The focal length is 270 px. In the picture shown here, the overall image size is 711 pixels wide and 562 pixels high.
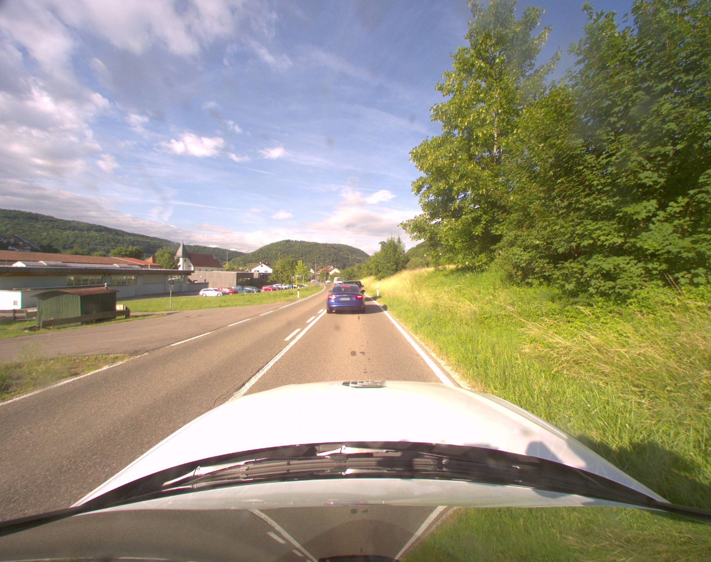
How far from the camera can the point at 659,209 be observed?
21.1ft

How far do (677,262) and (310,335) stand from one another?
8.70 meters

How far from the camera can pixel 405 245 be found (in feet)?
151

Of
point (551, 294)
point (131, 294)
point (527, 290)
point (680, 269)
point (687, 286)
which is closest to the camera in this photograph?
point (687, 286)

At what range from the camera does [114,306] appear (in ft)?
55.7

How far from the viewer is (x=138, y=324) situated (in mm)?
12027

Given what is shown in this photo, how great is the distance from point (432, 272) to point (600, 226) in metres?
20.7

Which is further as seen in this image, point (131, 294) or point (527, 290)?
point (131, 294)

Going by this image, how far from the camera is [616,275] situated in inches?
247

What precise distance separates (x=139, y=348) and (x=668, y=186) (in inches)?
508

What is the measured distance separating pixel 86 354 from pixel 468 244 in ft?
51.8

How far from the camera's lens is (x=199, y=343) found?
21.5ft

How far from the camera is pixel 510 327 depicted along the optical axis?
7.37 m

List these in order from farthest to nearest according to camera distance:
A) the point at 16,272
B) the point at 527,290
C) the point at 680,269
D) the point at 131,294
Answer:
the point at 131,294 → the point at 16,272 → the point at 527,290 → the point at 680,269

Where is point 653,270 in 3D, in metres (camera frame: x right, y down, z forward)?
(7.53, -0.22, 6.84)

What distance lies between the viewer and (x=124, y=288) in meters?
44.8

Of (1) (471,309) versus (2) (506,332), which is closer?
(2) (506,332)

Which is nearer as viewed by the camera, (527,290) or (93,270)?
(527,290)

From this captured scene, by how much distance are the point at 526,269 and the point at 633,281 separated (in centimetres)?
380

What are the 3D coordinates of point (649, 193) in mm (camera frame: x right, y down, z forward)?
(6858, -2011, 6322)

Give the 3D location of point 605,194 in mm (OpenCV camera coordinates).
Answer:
(6516, -2221, 7079)

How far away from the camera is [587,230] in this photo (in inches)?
241

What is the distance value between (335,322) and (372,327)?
5.63 feet
